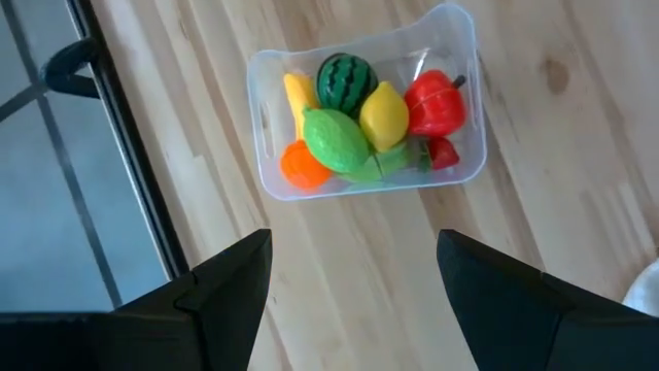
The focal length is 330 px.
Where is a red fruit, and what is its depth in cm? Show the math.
Position in the image: (434, 97)
Opposite edges: (433, 70), (437, 136)
Size in pixels = √((437 - 433)² + (136 - 70)²) = 66 px
Actual size ≈ 5.7 cm
Depth = focal length · actual size / size in pixels = 330 · 5.7 / 66 = 28.5 cm
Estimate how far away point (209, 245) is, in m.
0.436
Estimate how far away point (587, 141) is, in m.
0.303
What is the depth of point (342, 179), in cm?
36.8
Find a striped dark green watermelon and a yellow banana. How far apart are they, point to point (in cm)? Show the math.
Striped dark green watermelon: pixel (346, 80), depth ≈ 30.6 cm
Yellow banana: pixel (299, 83), depth ≈ 33.6 cm
Gap across the image ≈ 4.7 cm
Depth gap = 33.6 - 30.6 = 3.0 cm
Straight-line distance = √(gap across the image² + depth gap²) = √(4.7² + 3.0²) = 5.6 cm
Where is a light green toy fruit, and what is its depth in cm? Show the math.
Position in the image: (335, 138)
Opposite edges: (305, 140), (366, 140)
Size in pixels = 366 - 305 = 61 px
Actual size ≈ 5.6 cm
Depth = focal length · actual size / size in pixels = 330 · 5.6 / 61 = 30.3 cm
